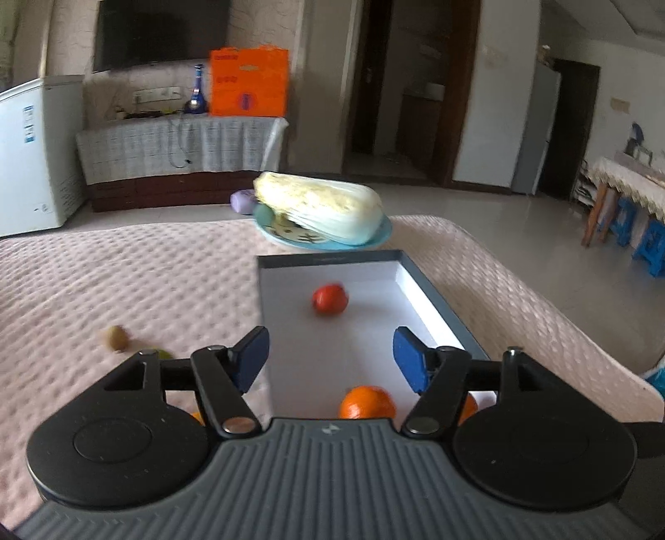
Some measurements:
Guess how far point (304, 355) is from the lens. Approximately 26.6 cm.
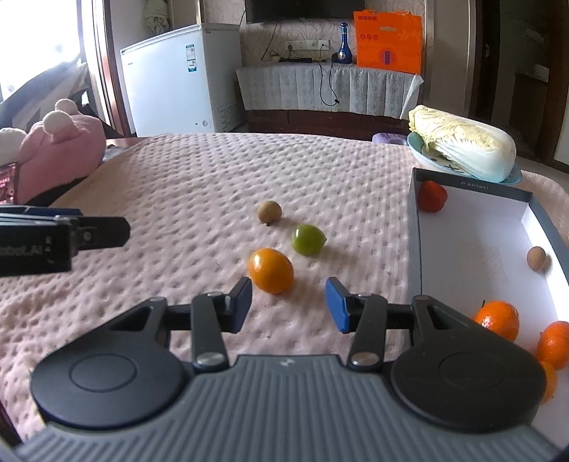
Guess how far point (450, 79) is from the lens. Approximately 148.4 cm.
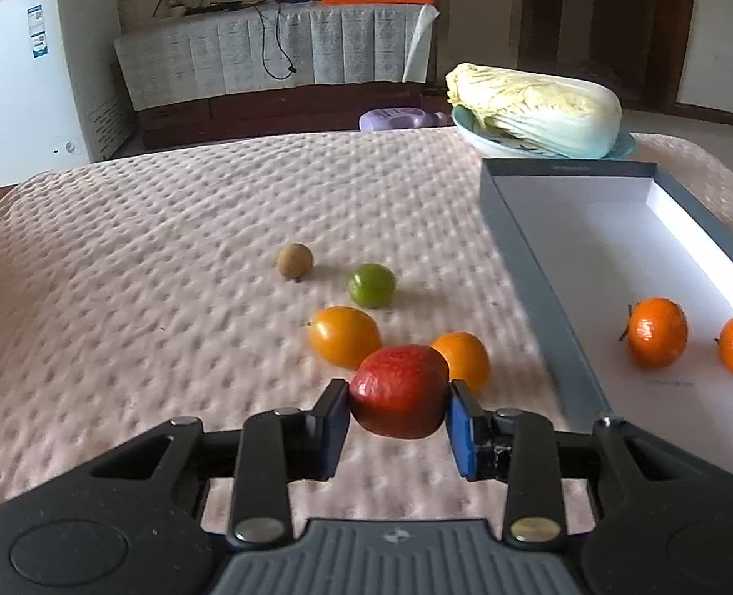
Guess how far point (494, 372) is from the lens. Approximately 24.5 cm.
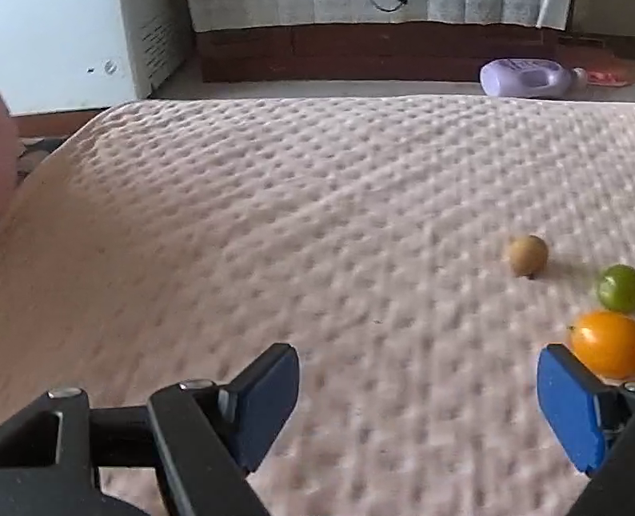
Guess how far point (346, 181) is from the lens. Approximately 44.3 cm.
